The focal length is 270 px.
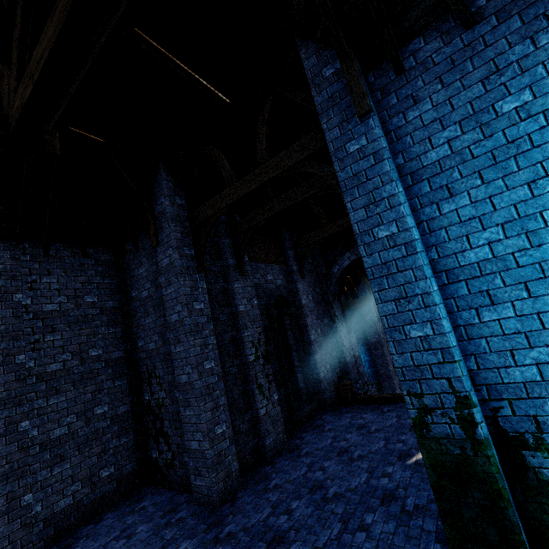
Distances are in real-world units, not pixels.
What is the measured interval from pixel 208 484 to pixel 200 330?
3330 mm

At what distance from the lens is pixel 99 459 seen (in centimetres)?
715

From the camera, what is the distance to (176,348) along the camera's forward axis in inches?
269

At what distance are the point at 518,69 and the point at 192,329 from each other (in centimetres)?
720

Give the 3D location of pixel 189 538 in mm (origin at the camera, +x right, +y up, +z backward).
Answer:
(-1602, -4951, -5152)

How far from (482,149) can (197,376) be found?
6700 millimetres

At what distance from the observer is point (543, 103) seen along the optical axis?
3.34m

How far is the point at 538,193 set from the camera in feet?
11.0

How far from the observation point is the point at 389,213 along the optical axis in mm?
4047

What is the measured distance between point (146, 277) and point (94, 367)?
2.83 m

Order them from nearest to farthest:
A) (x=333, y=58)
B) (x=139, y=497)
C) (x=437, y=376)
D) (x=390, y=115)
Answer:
(x=437, y=376), (x=390, y=115), (x=333, y=58), (x=139, y=497)

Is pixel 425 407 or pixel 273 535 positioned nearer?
pixel 425 407

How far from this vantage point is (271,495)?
5.89 m

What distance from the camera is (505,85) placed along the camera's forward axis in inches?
140

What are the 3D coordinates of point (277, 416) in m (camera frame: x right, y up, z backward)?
(0.09, -4.22, -8.16)

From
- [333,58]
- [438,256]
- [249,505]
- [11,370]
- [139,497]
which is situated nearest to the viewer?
[438,256]

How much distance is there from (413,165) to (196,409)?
6525 millimetres

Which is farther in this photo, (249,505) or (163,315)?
(163,315)

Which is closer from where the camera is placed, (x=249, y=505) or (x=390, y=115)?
(x=390, y=115)

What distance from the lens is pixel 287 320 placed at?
10625 millimetres

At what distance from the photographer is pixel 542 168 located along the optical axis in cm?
333

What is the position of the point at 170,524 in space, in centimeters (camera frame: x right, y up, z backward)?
(-217, -520, -570)

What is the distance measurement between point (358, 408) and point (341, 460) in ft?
11.6
